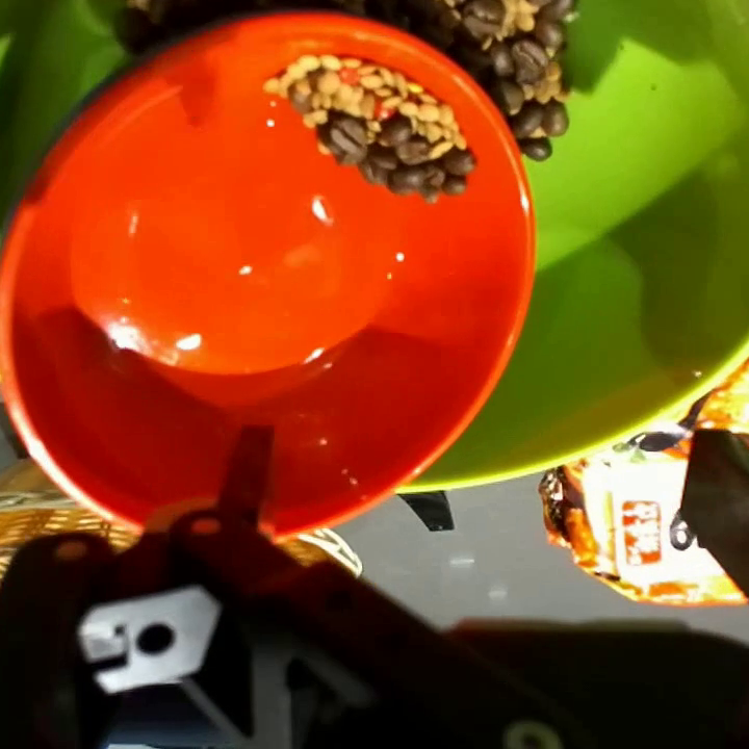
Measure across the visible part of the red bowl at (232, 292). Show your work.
True size ~ 13.0 cm
Edges: (2, 255), (528, 288)
Apparent size = sqrt((528 - 2)**2 + (288 - 255)**2) = 527 px
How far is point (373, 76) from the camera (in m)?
0.182
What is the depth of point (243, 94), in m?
0.193
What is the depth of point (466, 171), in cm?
20.1
